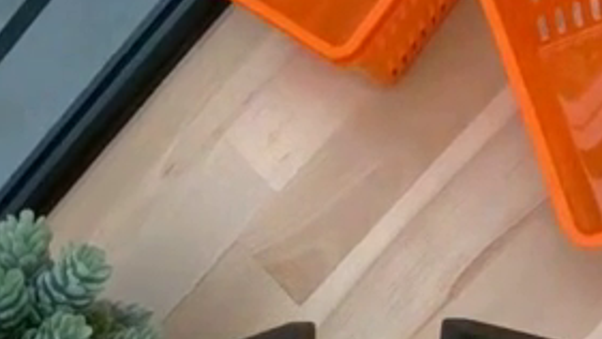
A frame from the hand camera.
**Calculate the distance from the spot at (155, 295) to the spot at (114, 138).
A: 9 cm
B: 23 cm
C: 14 cm**
A

**Calculate the distance from the spot at (489, 179) to the spot at (444, 215).
A: 2 cm
B: 1 cm
C: 5 cm**
A

**Calculate the distance from the spot at (258, 71) to the spot at (543, 140).
A: 8 cm
B: 16 cm
C: 4 cm**
B

**how about the spot at (444, 215), is it farther than 60 cm from the camera
A: No
B: Yes**
A

**What's the depth to the spot at (543, 140)?
A: 46 cm
B: 96 cm
C: 22 cm
D: 11 cm**
C

**Pick the nearer of the spot at (489, 179) and the spot at (114, 138).
A: the spot at (114, 138)
B: the spot at (489, 179)**
B

**Need to know the nearer one: the spot at (258, 71) or the spot at (31, 3).
A: the spot at (258, 71)
B: the spot at (31, 3)**
A

